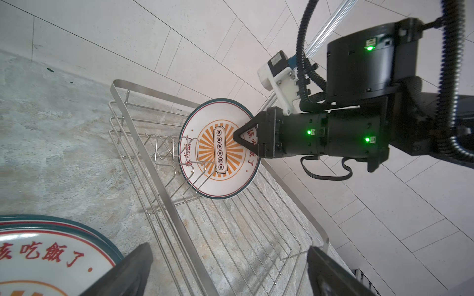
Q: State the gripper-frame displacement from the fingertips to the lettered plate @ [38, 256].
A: 17.3 cm left; 5.5 cm down; 3.7 cm forward
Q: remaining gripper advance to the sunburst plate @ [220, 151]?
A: approximately 24.1 cm
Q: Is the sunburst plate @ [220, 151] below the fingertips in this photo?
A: nope
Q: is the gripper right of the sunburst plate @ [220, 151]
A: yep
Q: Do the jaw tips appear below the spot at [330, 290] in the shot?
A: nope
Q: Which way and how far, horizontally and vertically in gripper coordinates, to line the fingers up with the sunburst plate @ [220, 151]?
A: 1.3 cm left; 5.1 cm down
